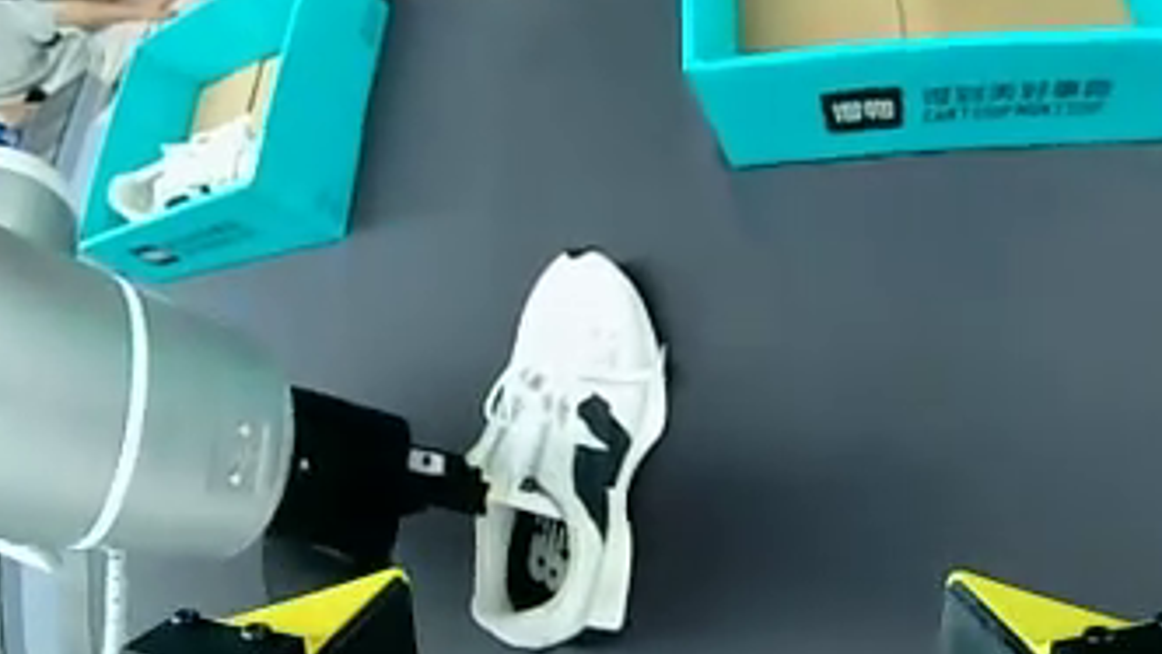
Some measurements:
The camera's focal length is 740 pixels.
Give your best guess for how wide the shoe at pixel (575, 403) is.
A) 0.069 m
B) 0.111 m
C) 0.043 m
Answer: B) 0.111 m
